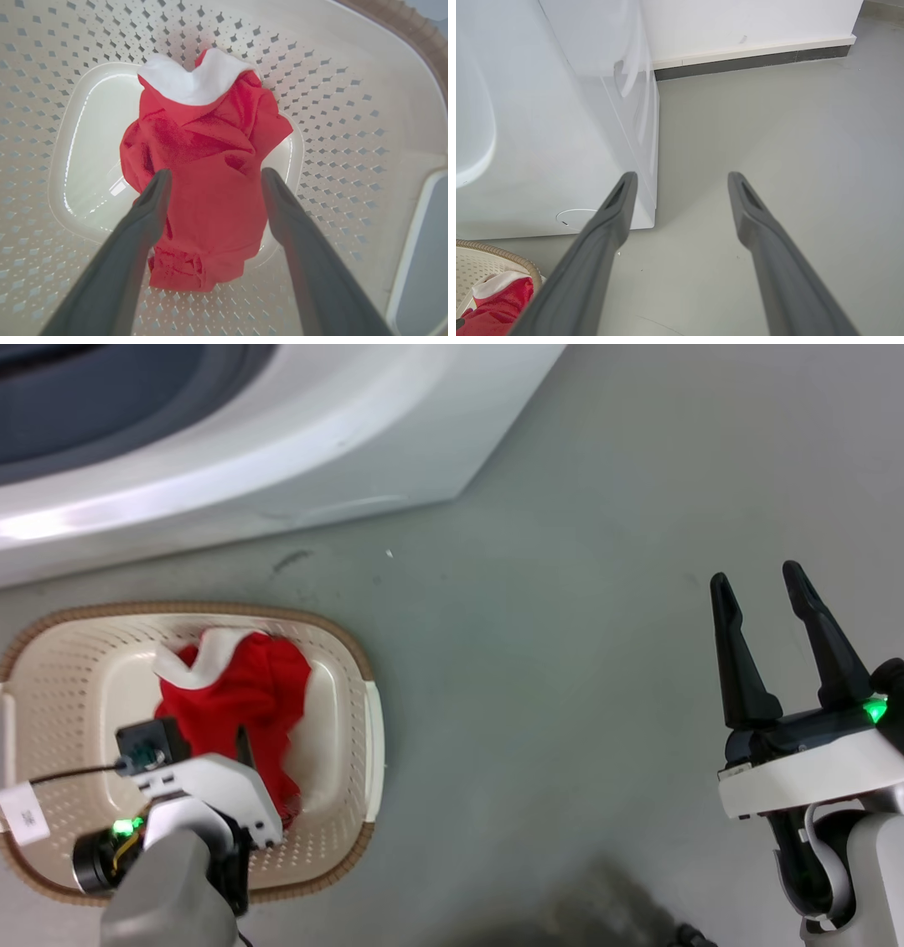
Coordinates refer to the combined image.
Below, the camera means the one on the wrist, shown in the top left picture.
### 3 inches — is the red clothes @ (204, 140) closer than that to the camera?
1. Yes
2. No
2

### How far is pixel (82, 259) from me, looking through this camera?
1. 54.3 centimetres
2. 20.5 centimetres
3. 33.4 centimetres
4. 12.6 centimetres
2

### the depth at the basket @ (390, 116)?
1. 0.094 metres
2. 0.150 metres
2

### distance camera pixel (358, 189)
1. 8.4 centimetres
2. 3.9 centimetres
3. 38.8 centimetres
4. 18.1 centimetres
4

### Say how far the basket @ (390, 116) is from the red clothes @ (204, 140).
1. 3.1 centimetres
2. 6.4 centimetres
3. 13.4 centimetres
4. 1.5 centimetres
3

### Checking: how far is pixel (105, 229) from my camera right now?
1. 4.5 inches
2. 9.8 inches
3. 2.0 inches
2

